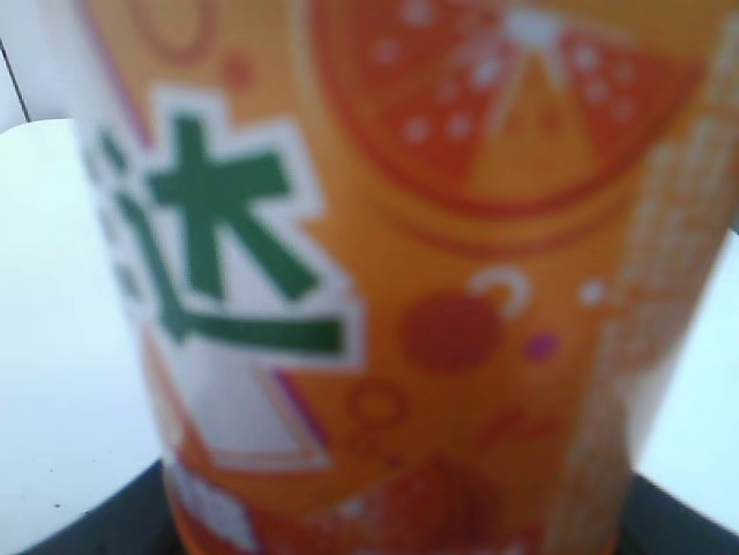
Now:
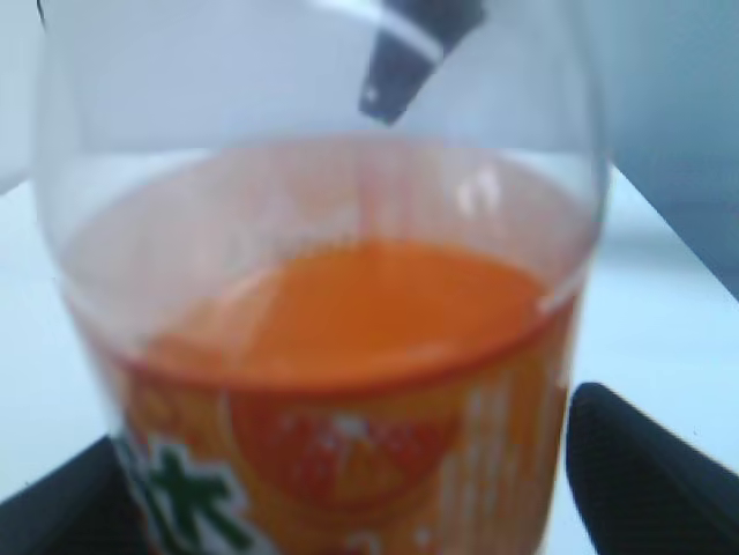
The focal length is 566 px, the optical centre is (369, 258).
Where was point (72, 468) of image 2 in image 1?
on the gripper
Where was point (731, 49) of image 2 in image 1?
out of view
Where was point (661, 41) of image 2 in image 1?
out of view
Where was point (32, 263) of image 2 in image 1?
out of view
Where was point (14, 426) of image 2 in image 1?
out of view
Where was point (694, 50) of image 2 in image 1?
out of view
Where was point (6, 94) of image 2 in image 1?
out of view
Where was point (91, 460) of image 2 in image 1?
on the gripper
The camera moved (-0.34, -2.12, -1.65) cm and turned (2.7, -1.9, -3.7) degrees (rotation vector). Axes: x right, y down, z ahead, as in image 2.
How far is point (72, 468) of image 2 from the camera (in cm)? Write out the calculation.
Same point in image 1: it moves with the camera, so can't triangulate
Depth by eye ≈ 8.1 cm
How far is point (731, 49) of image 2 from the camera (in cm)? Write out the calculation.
Same point in image 1: out of view, so can't triangulate
Depth by eye ≈ 56.4 cm
